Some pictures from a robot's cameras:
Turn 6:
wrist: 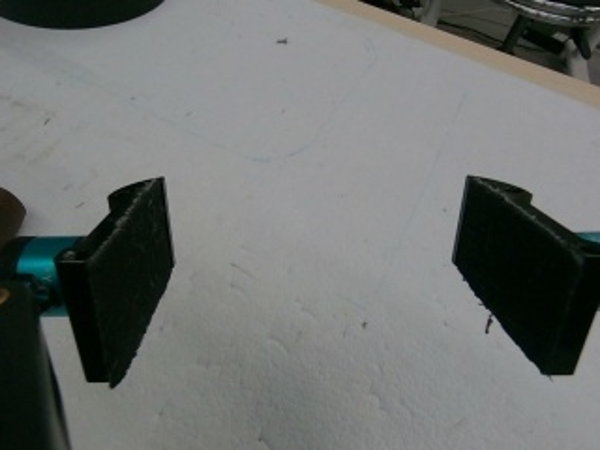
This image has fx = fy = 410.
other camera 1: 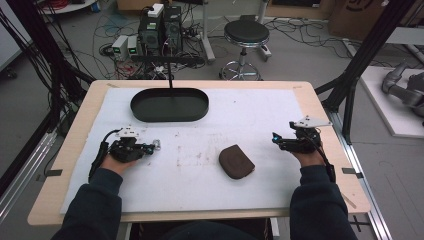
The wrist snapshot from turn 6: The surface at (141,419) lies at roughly 14.3 cm from the camera.
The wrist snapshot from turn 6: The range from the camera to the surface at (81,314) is 7.0 cm.
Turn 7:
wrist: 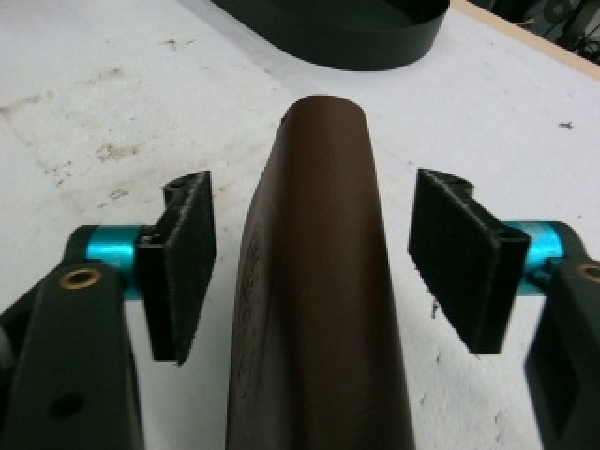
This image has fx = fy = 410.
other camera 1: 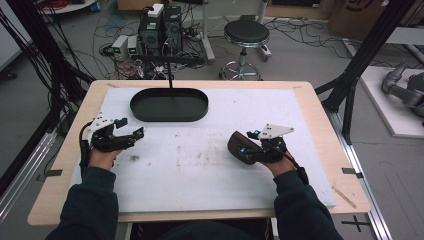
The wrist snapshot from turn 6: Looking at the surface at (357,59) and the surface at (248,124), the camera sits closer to the surface at (248,124).
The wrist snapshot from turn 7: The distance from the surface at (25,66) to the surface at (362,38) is 21.9 cm.
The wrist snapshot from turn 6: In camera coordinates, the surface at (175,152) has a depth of 22.6 cm.
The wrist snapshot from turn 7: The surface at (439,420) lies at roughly 15.1 cm from the camera.
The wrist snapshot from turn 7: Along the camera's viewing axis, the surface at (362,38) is 27.2 cm out.
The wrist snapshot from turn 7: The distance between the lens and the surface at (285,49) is 29.4 cm.
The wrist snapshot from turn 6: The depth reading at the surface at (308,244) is 20.0 cm.
